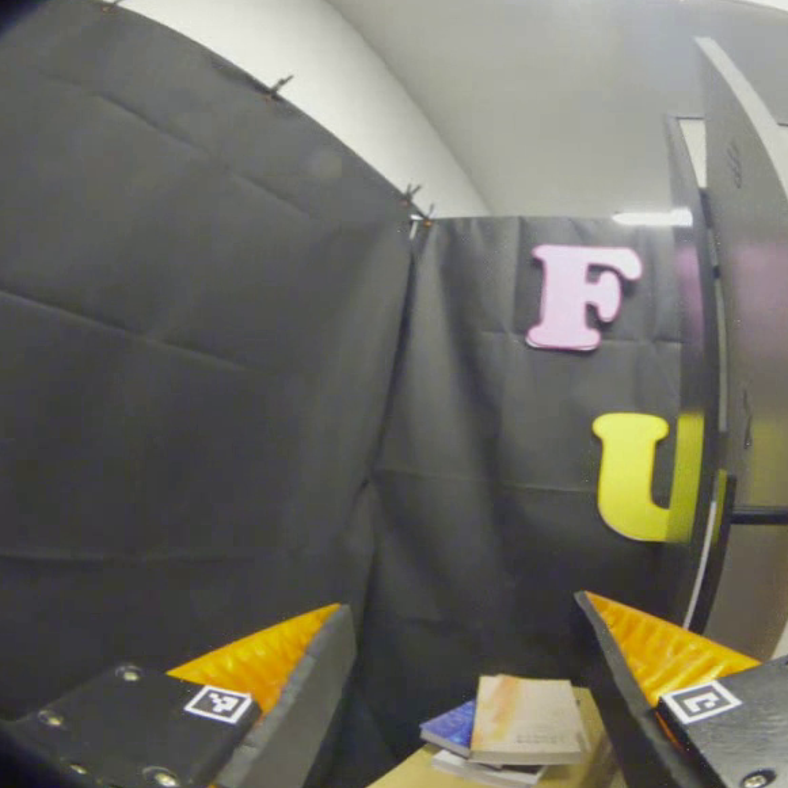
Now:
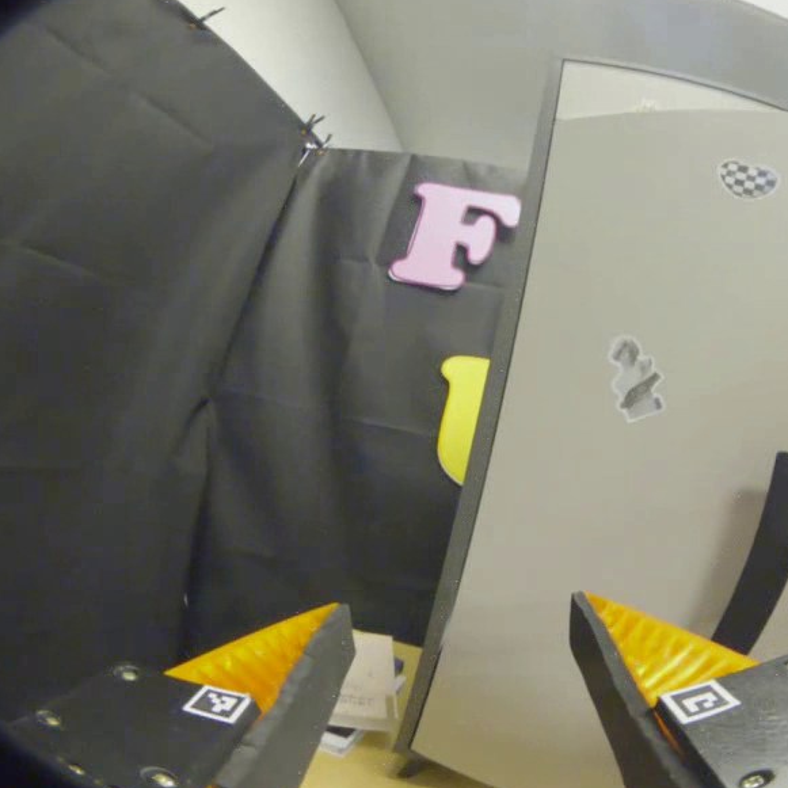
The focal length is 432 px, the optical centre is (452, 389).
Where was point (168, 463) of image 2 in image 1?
[334, 541]
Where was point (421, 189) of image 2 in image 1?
[538, 252]
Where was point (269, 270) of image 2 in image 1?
[407, 348]
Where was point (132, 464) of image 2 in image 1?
[299, 545]
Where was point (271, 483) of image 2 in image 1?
[439, 552]
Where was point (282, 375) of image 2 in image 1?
[439, 448]
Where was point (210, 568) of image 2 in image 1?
[375, 637]
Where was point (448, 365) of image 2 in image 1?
[599, 424]
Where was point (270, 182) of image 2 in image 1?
[390, 258]
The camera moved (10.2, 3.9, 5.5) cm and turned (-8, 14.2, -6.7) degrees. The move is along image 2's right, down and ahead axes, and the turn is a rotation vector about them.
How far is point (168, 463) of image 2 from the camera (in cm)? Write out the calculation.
Same point in image 1: (334, 541)
Lens distortion: too large to triangulate
Estimated depth ~ 81.1 cm
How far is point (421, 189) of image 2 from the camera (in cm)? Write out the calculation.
Same point in image 1: (538, 252)
Lens distortion: too large to triangulate
Estimated depth ~ 108.7 cm
